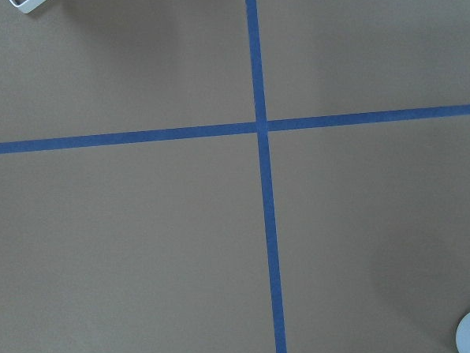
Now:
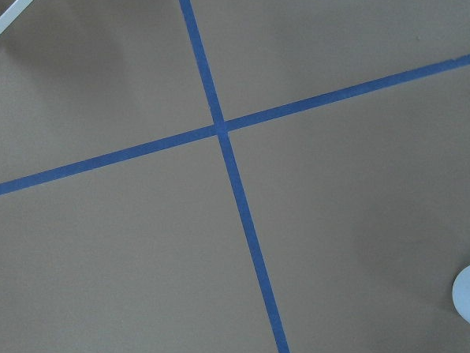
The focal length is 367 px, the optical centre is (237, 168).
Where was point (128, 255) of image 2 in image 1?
[147, 234]
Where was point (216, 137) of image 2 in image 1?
[255, 134]
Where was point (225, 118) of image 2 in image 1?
[268, 118]
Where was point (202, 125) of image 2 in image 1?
[244, 120]
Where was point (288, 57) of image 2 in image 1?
[342, 68]
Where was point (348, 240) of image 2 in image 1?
[365, 261]
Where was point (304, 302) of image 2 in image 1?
[310, 314]
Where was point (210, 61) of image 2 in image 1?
[264, 58]
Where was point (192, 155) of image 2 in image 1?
[229, 148]
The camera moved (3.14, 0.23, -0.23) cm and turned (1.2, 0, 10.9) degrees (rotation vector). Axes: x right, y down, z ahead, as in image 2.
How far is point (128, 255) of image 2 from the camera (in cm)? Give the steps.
Match in image 1: (147, 234)
Lens distortion: small
With the camera's turn undone = (147, 234) rotated by (-1.2, 0, -10.9) degrees = (161, 258)
Shift in x = 161 - 128 = 33 px
Pixels from centre = 161 - 237 = -76 px
Depth = (focal length * move right - pixels from centre * move ahead) / shift = (367 * 3.14 - (-76) * (-0.23)) / 33 = (1152.38 - 17.48) / 33 = 1134.9 / 33 = 34.4 cm
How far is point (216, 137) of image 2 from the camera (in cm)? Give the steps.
Match in image 1: (255, 134)
Lens distortion: small
With the camera's turn undone = (255, 134) rotated by (-1.2, 0, -10.9) degrees = (249, 139)
Shift in x = 249 - 216 = 33 px
Pixels from centre = 249 - 237 = 12 px
Depth = (focal length * move right - pixels from centre * move ahead) / shift = (367 * 3.14 - 12 * (-0.23)) / 33 = (1152.38 - (-2.76)) / 33 = 1155.14 / 33 = 35.0 cm
